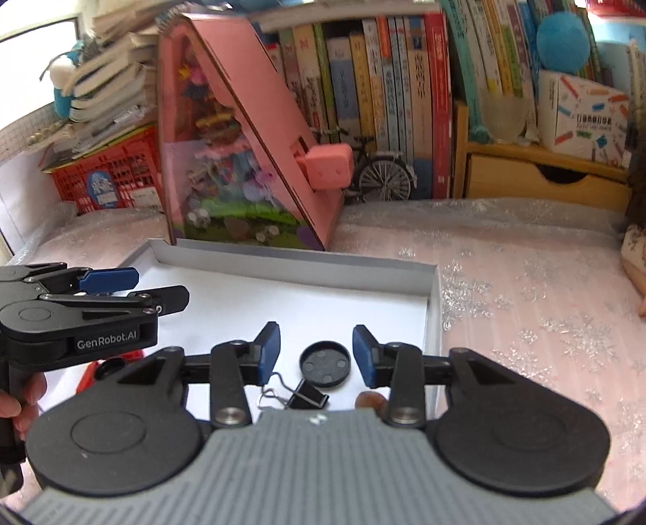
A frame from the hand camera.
how far away is the black binder clip at x=303, y=398 from the camera in this shot
Answer: 16.1 centimeters
Give me the range from the camera to the wooden drawer at x=541, y=178.
Answer: 25.7 centimeters
How far from the camera would you say the round black cap at x=325, y=364 is?
Answer: 18.8 centimeters
